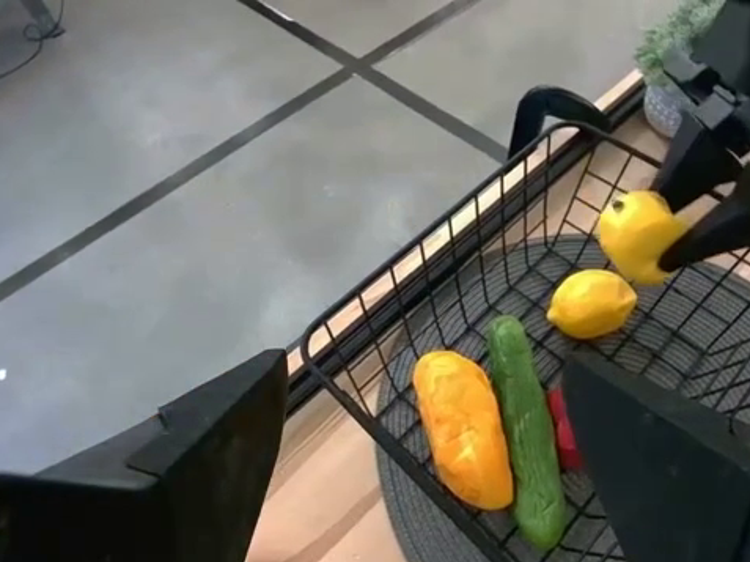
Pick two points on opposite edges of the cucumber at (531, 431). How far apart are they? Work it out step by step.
Physical size: about 3.2 cm
Edge pixels: (507, 436), (551, 428)
Apparent size = sqrt((551 - 507)^2 + (436 - 428)^2) = 45 px
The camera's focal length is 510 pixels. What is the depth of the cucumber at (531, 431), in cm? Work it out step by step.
Depth = focal length * physical size / apparent size = 510 * 3.2 / 45 = 36.3 cm
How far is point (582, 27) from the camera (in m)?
2.08
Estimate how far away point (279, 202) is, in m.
1.67
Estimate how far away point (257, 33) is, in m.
2.22
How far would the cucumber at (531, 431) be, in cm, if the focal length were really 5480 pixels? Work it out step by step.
Depth = focal length * physical size / apparent size = 5480 * 3.2 / 45 = 389.7 cm
